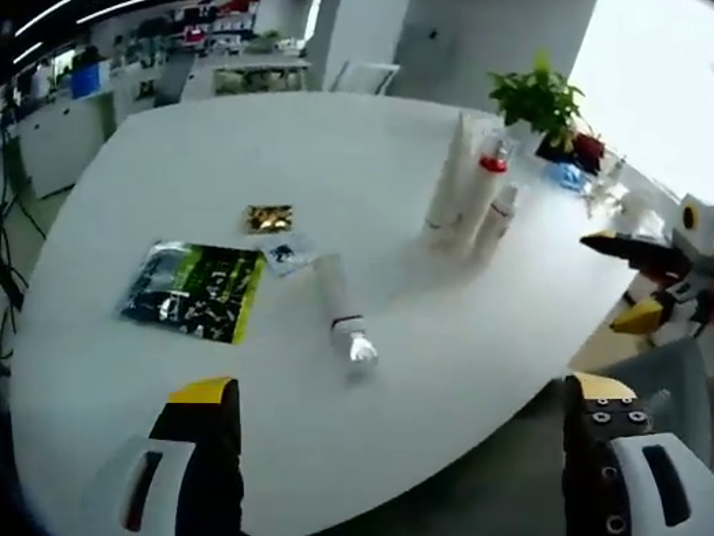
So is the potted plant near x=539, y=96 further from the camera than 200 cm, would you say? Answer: No.
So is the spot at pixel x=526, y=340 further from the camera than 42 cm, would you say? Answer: No.
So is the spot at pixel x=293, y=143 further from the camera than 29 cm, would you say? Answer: Yes.
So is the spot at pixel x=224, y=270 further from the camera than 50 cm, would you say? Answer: No.
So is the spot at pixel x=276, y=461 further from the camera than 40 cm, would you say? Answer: No.
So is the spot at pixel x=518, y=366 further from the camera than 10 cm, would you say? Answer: Yes.
